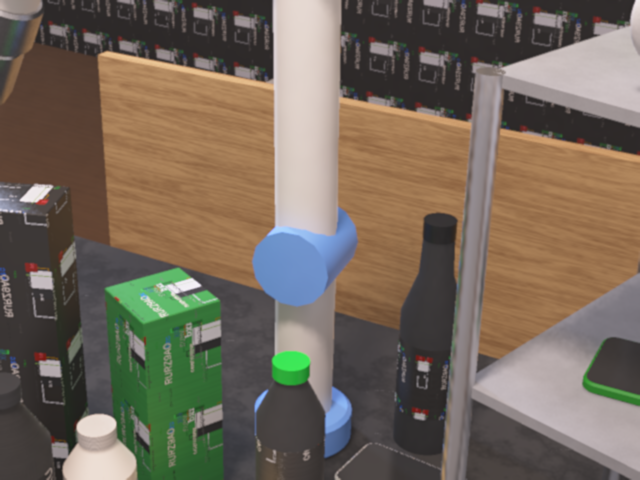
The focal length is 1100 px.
What's the distance to the bottle @ (427, 342) from the camera position?
Options: 988 mm | 1433 mm
988 mm
In this picture, how far from the camera is the box @ (167, 375)?
Options: 1755 mm | 899 mm | 3428 mm
899 mm
Which of these is closer to the viewer: the point at (387, 21) or the point at (429, 372)?
Options: the point at (387, 21) | the point at (429, 372)
the point at (429, 372)
Looking at this photo, what's the depth of the point at (313, 132)?
Options: 904 mm | 542 mm
904 mm
How far into the scene is the point at (389, 368), counting from the camera?
Options: 3291 mm | 1968 mm | 1177 mm | 5504 mm
1177 mm
Tell me the distance between the camera and the point at (162, 28).
Options: 9916 mm | 4659 mm | 44919 mm | 21105 mm
4659 mm
Of the two, the point at (609, 11) and the point at (610, 110), which is closest to the camera?
Options: the point at (609, 11) | the point at (610, 110)
the point at (610, 110)
How far apart are the box @ (167, 375) and the bottle @ (427, 342) in real space, point to point?
Options: 479 mm | 239 mm
239 mm
